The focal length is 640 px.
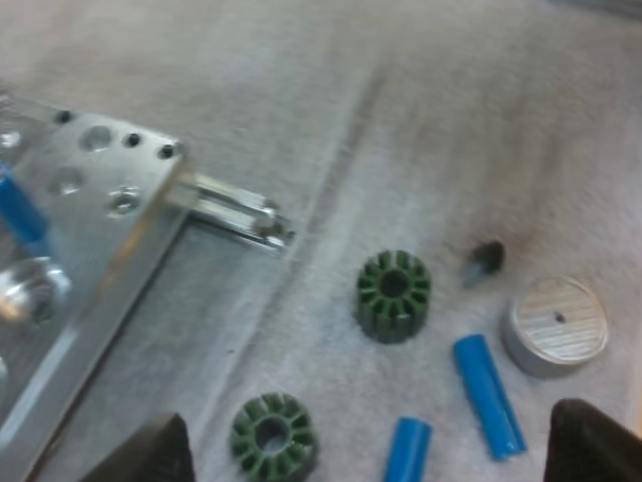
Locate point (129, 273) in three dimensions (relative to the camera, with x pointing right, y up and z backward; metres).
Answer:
(-0.101, -0.017, -0.345)

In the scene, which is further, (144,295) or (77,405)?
(144,295)

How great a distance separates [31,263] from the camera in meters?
0.330

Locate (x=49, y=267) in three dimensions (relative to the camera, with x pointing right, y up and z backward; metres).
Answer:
(-0.136, -0.013, -0.329)

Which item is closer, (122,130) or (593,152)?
(122,130)

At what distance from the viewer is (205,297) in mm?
376

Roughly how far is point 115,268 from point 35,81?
8.12 inches

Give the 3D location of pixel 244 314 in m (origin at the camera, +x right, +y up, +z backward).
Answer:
(-0.044, -0.042, -0.369)

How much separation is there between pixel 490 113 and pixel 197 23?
0.730ft

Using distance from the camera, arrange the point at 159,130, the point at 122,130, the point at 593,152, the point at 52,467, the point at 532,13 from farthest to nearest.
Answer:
the point at 532,13
the point at 159,130
the point at 593,152
the point at 122,130
the point at 52,467

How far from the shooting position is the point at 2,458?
0.291m

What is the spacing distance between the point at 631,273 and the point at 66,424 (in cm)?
32.2

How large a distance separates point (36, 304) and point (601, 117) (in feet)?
1.163

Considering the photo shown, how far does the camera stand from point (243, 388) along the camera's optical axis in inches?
13.70

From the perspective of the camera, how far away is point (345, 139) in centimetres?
42.6

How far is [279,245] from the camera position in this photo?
1.260ft

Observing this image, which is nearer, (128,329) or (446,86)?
(128,329)

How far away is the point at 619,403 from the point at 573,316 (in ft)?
0.174

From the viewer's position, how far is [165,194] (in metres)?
0.353

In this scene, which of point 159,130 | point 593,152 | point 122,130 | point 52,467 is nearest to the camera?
point 52,467

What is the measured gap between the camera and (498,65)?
449mm

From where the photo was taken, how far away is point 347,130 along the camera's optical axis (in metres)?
0.429

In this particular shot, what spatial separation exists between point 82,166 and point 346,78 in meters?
0.188
